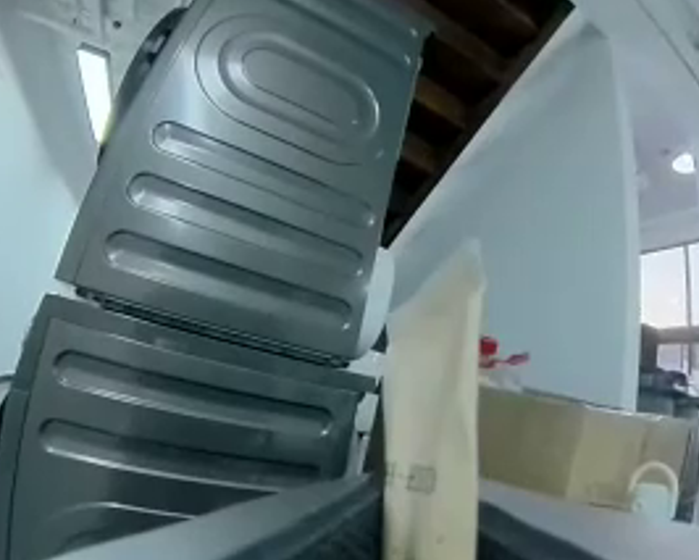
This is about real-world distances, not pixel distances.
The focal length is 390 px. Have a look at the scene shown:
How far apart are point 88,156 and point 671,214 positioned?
5.458 meters

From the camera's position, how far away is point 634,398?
95.8cm

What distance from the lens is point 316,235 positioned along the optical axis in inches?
26.13

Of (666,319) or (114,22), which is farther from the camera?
(666,319)

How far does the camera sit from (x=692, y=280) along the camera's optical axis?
2882mm

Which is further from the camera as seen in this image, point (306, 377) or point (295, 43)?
point (295, 43)

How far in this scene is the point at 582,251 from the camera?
1217mm

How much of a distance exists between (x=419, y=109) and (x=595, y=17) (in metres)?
0.885

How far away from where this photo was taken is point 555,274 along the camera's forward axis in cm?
129.5

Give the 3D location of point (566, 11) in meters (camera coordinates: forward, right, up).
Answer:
(1.372, 0.906, 1.179)

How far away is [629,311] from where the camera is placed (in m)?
1.008

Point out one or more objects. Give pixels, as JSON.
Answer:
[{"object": "wrapped toothbrush", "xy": [434, 395]}]

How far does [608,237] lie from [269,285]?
110.5 cm

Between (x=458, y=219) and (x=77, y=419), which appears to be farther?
(x=458, y=219)

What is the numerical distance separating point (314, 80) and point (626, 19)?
1.494m

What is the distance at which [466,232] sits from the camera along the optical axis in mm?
1883

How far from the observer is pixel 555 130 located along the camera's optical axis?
1.506 meters

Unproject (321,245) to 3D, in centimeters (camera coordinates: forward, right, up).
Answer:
(66.6, -4.7, 5.7)
